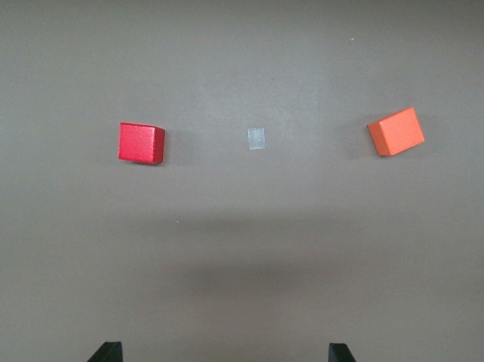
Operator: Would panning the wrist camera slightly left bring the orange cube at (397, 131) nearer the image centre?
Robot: no
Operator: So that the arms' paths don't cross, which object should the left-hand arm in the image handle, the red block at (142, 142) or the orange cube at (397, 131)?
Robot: the red block
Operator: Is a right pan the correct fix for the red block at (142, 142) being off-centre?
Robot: no
